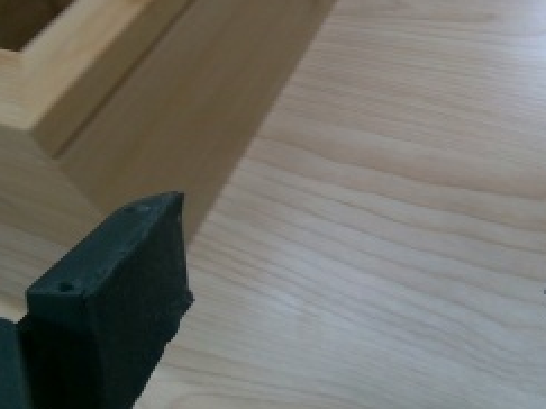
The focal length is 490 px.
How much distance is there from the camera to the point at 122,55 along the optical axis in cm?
14.3

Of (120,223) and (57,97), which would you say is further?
(57,97)

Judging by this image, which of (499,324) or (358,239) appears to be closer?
(499,324)

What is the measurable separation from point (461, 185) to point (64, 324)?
0.530 ft

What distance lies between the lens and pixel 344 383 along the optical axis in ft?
0.518

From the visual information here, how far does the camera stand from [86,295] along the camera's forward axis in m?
0.065

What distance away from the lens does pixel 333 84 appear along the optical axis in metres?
0.235

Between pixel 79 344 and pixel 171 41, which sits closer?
pixel 79 344

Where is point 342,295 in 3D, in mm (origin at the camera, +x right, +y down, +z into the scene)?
(26, 33, 176)

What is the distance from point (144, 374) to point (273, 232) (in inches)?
4.68

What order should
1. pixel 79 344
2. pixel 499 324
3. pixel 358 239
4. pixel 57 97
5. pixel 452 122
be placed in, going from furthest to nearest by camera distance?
pixel 452 122 → pixel 358 239 → pixel 499 324 → pixel 57 97 → pixel 79 344

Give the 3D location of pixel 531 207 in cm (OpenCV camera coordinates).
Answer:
(9.9, 0.1, 17.7)

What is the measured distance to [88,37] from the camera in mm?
141

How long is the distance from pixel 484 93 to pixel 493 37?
0.132 feet

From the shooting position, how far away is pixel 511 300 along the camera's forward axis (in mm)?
161

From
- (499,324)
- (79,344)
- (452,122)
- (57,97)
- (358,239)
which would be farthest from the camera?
(452,122)

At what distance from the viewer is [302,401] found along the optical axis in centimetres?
15.8

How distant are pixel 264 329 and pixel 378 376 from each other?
0.043 meters

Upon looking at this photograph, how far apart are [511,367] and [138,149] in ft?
0.451

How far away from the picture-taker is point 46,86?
0.435 ft

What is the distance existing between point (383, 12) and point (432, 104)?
75 millimetres

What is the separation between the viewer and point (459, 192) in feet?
0.615

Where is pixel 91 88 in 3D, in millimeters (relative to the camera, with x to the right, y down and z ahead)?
(-48, -31, 137)
